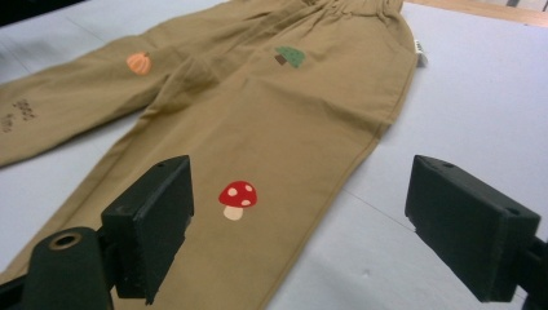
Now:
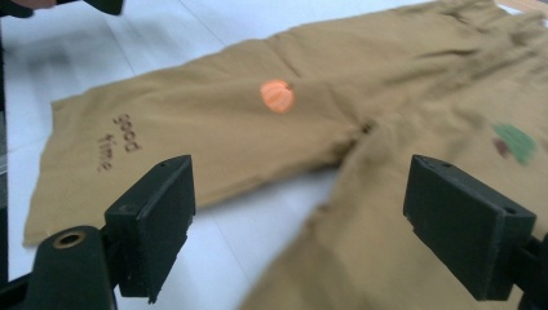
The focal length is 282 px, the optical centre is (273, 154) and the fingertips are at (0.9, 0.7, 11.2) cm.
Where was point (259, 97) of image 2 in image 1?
[126, 66]
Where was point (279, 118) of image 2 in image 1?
[143, 78]
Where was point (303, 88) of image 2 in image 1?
[156, 54]
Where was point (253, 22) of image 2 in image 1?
[132, 26]
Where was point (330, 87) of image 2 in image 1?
[174, 49]
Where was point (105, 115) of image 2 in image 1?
[6, 103]
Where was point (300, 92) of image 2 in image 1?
[154, 57]
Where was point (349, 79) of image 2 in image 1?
[188, 41]
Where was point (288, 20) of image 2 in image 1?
[159, 19]
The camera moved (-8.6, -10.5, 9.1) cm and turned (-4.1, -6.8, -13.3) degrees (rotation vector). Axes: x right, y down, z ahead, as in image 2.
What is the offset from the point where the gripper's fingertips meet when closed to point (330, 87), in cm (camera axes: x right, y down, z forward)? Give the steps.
Same point in image 1: (174, 49)
Lens distortion: small
With the camera's turn undone = (174, 49) rotated by (4.1, 6.8, 13.3) degrees = (236, 13)
Parallax in x = 236 - 330 = -94 px
Pixels from centre = 236 - 273 = -37 px
Depth = (focal length × move right - pixels from centre × move ahead) / parallax = (282 × (-8.6) - (-37) × 9.1) / (-94) = (-2425.2 - (-336.7)) / (-94) = -2088.5 / (-94) = 22.2 cm
Right of the camera = (x - centre x) × depth / focal length = (330 - 273) × 22.2 / 282 = 4.5 cm
Down from the camera = (y - centre y) × depth / focal length = (87 - 154) × 22.2 / 282 = -5.3 cm
Offset = (right, down, depth) - fingertips = (4.5, -5.3, 22.2) - (0.9, 0.7, 11.2) = (3.6, -6.0, 11.0) cm
Between the fingers? no
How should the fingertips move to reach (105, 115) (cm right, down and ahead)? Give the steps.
Same point in image 1: (6, 103)
Lens distortion: small
With the camera's turn undone = (6, 103) rotated by (4.1, 6.8, 13.3) degrees = (77, 35)
Parallax in y = 35 - 115 = -80 px
Pixels from centre = 35 - 154 = -119 px
Depth = (focal length × move down - pixels from centre × move ahead) / parallax = (282 × (-10.5) - (-119) × 9.1) / (-80) = (-2961 - (-1082.9)) / (-80) = -1878.1 / (-80) = 23.5 cm
Right of the camera ≈ -14.2 cm
Down from the camera ≈ -3.3 cm
Offset = (right, down, depth) - fingertips = (-14.2, -3.3, 23.5) - (0.9, 0.7, 11.2) = (-15.1, -4.0, 12.3) cm
Between the fingers? no
